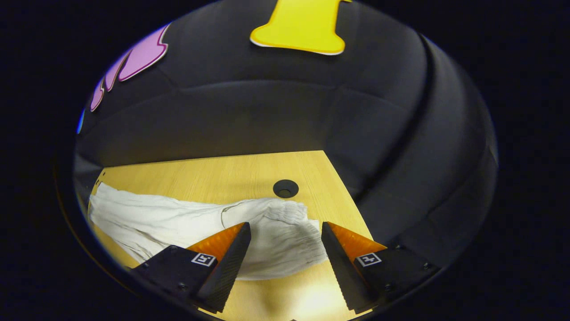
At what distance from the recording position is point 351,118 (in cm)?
29.6

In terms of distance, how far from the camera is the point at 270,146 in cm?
34.7

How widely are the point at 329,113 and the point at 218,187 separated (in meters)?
0.292

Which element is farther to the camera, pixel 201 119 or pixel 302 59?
pixel 201 119

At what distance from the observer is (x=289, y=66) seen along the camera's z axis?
18.1 cm

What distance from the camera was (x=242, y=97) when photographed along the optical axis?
0.221 meters

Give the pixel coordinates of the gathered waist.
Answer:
(285,232)

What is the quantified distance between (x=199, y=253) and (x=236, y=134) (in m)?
0.275

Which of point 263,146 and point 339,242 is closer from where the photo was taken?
point 339,242

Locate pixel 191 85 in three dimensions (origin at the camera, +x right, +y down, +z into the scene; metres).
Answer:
(-0.164, -0.154, 0.171)

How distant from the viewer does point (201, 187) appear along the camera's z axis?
0.859ft

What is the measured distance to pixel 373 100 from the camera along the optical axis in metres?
0.252

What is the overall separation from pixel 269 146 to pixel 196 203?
223 mm

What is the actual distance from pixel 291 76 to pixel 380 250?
278mm

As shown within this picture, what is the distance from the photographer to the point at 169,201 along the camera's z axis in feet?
0.722

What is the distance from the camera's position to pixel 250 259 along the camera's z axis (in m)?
0.146

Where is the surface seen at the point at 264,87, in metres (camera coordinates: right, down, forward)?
(-0.037, -0.149, 0.212)
